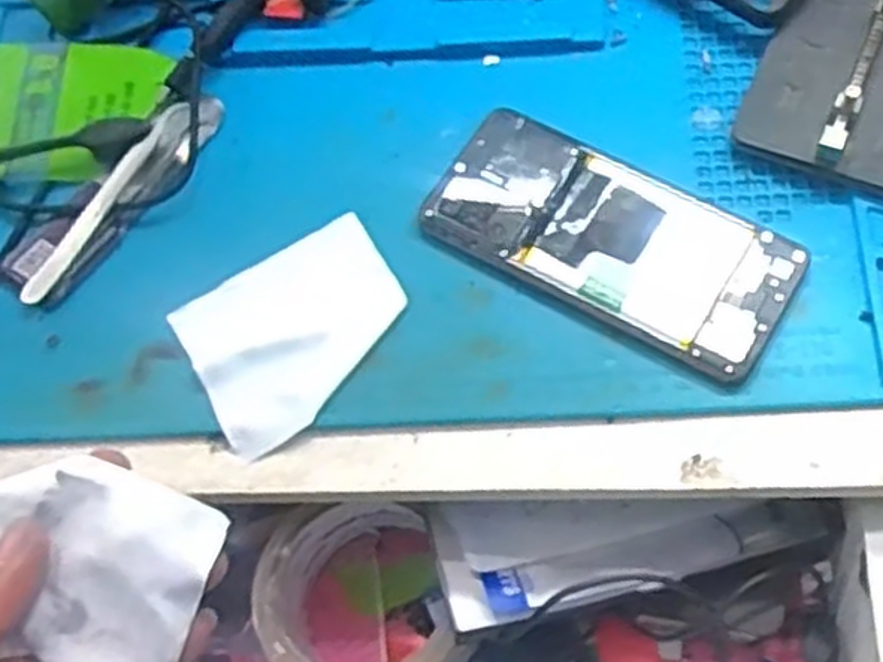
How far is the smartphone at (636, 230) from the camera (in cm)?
41.5
